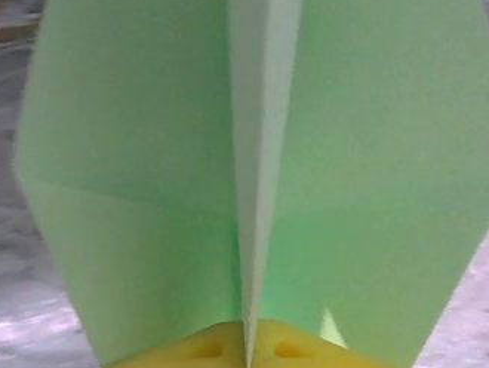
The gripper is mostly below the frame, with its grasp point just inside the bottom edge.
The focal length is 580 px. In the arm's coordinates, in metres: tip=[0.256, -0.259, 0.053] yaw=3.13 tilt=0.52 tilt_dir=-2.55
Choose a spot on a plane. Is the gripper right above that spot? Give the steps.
Plane: pixel (377, 119)
Where the gripper would land: (169, 269)
Gap right in the picture ~ 0.025 m
Gap up in the picture ~ 0.036 m
Picture right, in the arm's axes = (cos(yaw), sin(yaw)) = (cos(3.13), sin(3.13)) = (-1.000, 0.012)
Picture up, in the arm's axes = (-sin(yaw), cos(yaw)) = (-0.012, -1.000)
Move = gap right * picture right + gap up * picture up = 0.025 * (-1.000, 0.012) + 0.036 * (-0.012, -1.000) = (-0.025, -0.036) m
Goal = tip + move = (0.256, -0.259) + (-0.025, -0.036) = (0.231, -0.295) m
Distance to move = sqrt((-0.025)**2 + (-0.036)**2) = 0.044 m
Lined up (within 0.02 m)? 0.044 >= 0.02, so no
